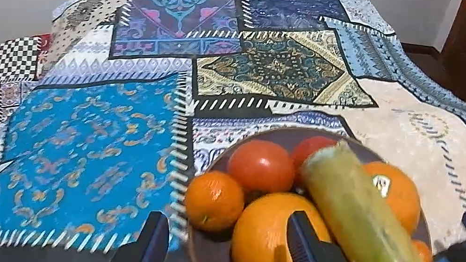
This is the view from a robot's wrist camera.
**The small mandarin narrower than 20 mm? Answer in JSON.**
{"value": false}

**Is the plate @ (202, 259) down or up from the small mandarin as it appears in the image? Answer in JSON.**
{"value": "down"}

